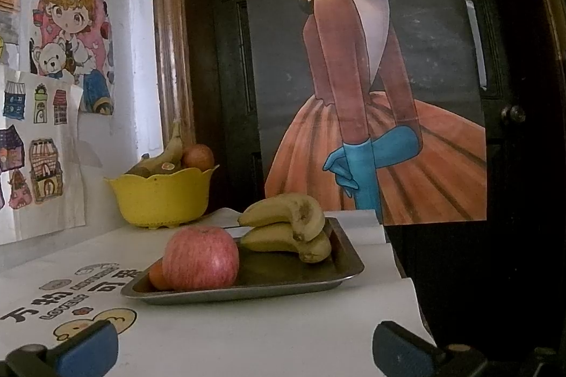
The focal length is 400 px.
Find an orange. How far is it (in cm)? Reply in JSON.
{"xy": [158, 276], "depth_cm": 35.9}
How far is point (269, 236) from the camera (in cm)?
45.6
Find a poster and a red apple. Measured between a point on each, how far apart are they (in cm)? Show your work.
Poster: at (371, 70), depth ≈ 92.5 cm
Red apple: at (201, 257), depth ≈ 31.7 cm
Gap across the image ≈ 55.7 cm
Depth gap = 92.5 - 31.7 = 60.8 cm
Distance = √(gap across the image² + depth gap²) = √(55.7² + 60.8²) = 82.5 cm
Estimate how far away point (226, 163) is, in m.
1.06
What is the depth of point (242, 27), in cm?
98.5
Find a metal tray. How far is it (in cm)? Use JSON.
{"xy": [344, 272], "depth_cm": 31.3}
